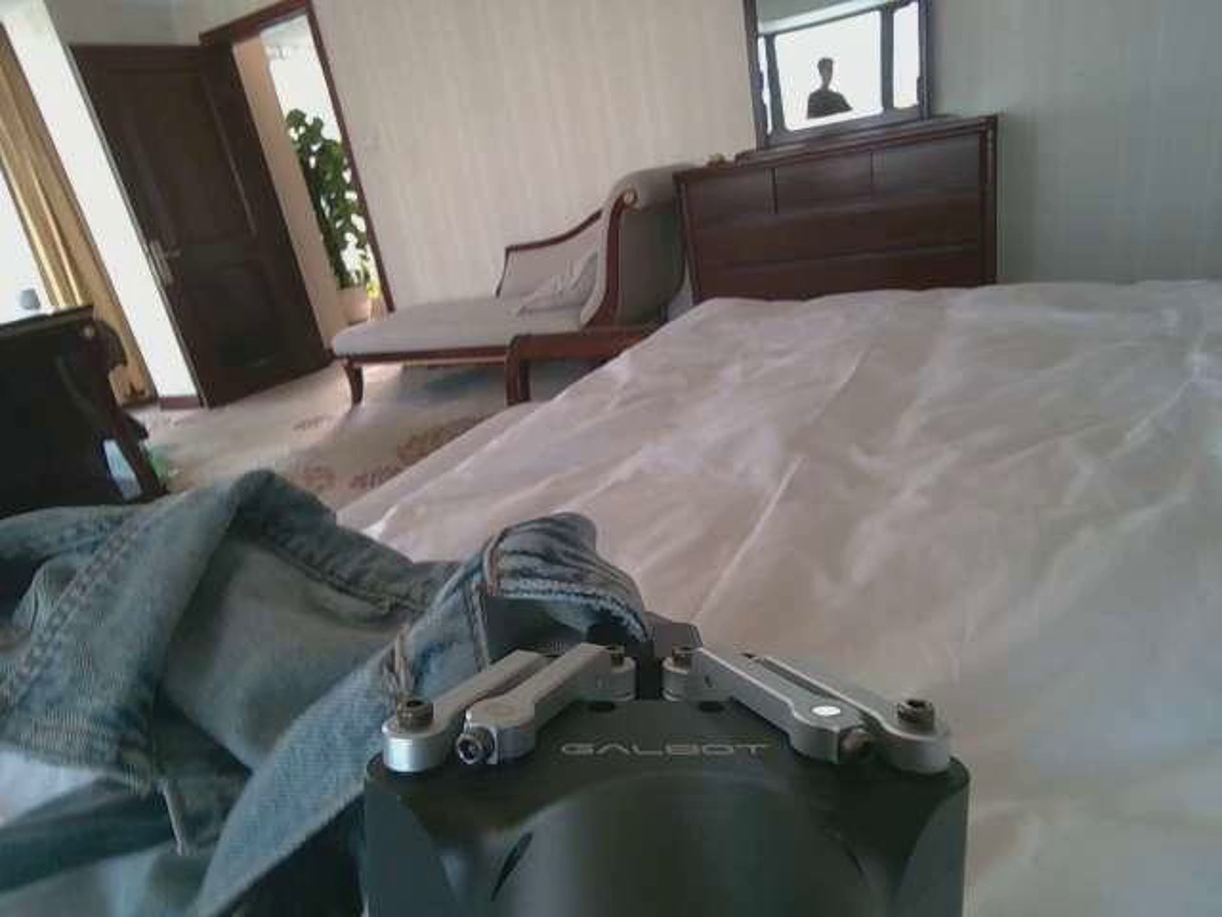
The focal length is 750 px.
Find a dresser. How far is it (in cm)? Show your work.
Position in the image: (841, 203)
Opposite edges: (682, 225), (996, 199)
Apparent size = √((996 − 682)² + (225 − 199)²) = 315 px
Real size ≈ 116.7 cm
Distance = focal length × real size / apparent size = 750 × 116.7 / 315 = 277.9 cm
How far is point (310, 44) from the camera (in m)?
4.619
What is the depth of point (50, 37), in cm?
393.8
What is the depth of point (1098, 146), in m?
2.822
